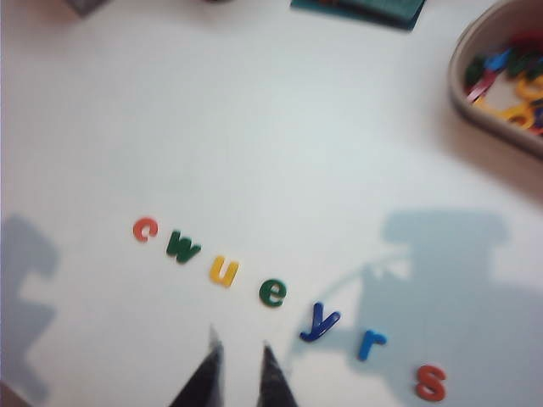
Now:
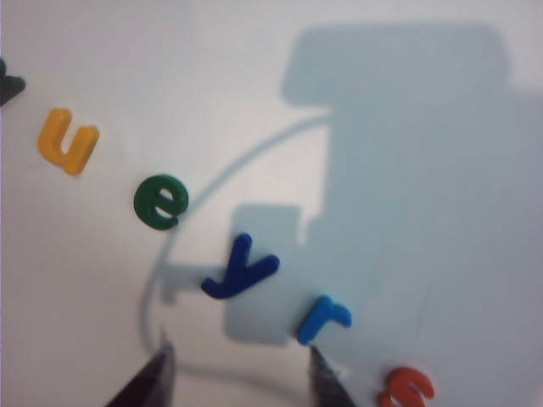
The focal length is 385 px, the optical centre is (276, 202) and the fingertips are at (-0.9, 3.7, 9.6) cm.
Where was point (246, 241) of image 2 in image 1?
[320, 306]
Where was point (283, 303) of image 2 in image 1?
[347, 340]
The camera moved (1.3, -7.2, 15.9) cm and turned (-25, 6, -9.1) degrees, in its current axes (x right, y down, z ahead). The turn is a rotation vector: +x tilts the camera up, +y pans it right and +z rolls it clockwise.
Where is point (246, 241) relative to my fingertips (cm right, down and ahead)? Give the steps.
In image 1: (320, 306)
Lens distortion: small
With the camera's turn undone = (320, 306) rotated by (25, -6, 9.1) degrees = (275, 138)
Parallax in y = 138 - 241 = -103 px
Pixels from centre = 138 - 202 = -64 px
Depth = (focal length * move down - pixels from centre * move ahead) / parallax = (385 * (-7.2) - (-64) * 15.9) / (-103) = (-2772 - (-1017.6)) / (-103) = -1754.4 / (-103) = 17.0 cm
Right of the camera = (x - centre x) * depth / focal length = (246 - 276) * 17.0 / 385 = -1.3 cm
Down from the camera = (y - centre y) * depth / focal length = (241 - 202) * 17.0 / 385 = 1.7 cm
Offset = (right, down, depth) - fingertips = (-1.3, 1.7, 17.0) - (-0.9, 3.7, 9.6) = (-0.4, -2.0, 7.4) cm
Between the fingers? no
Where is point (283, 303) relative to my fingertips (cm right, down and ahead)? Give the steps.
In image 1: (347, 340)
Lens distortion: small
With the camera's turn undone = (347, 340) rotated by (25, -6, 9.1) degrees = (294, 172)
Parallax in y = 172 - 303 = -131 px
Pixels from centre = 172 - 202 = -30 px
Depth = (focal length * move down - pixels from centre * move ahead) / parallax = (385 * (-7.2) - (-30) * 15.9) / (-131) = (-2772 - (-477)) / (-131) = -2295 / (-131) = 17.5 cm
Right of the camera = (x - centre x) * depth / focal length = (283 - 276) * 17.5 / 385 = 0.3 cm
Down from the camera = (y - centre y) * depth / focal length = (303 - 202) * 17.5 / 385 = 4.6 cm
Offset = (right, down, depth) - fingertips = (0.3, 4.6, 17.5) - (-0.9, 3.7, 9.6) = (1.2, 0.9, 7.9) cm
Between the fingers? no
